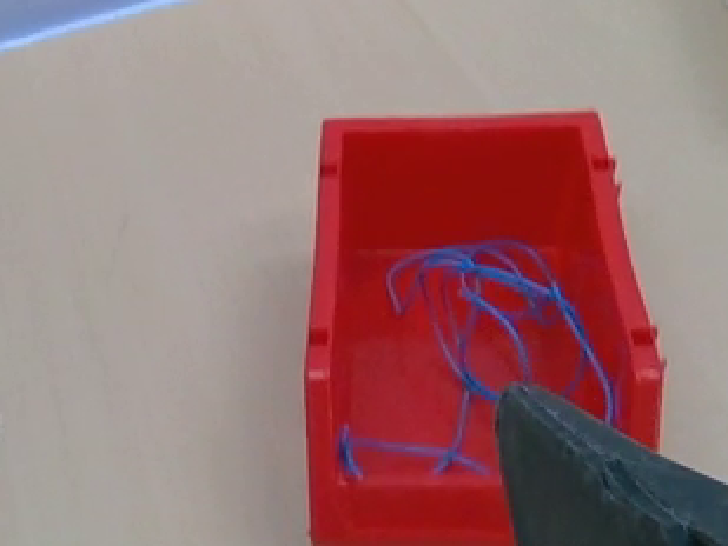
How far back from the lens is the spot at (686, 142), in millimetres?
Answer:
508
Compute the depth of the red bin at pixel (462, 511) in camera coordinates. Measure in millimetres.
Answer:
327
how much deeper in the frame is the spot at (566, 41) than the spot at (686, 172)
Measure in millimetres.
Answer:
80
